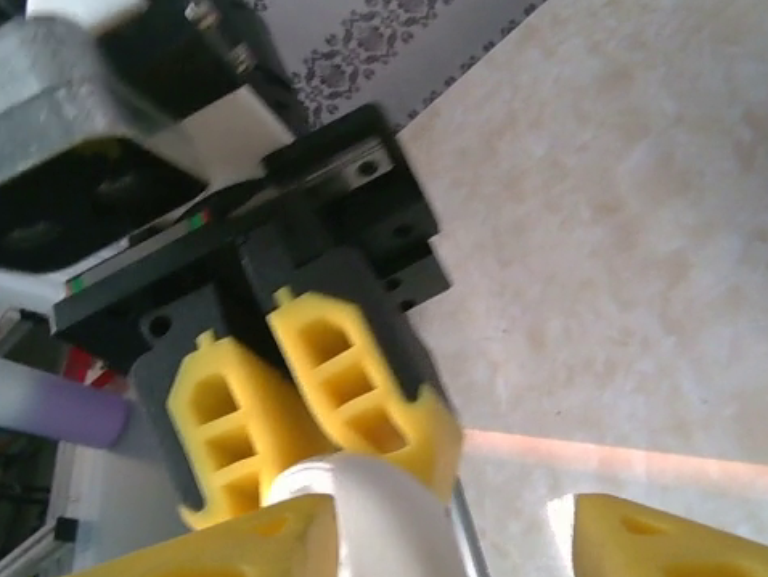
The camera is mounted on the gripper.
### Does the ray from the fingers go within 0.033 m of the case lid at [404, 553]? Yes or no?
Yes

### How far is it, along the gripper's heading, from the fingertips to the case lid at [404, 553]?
8 mm

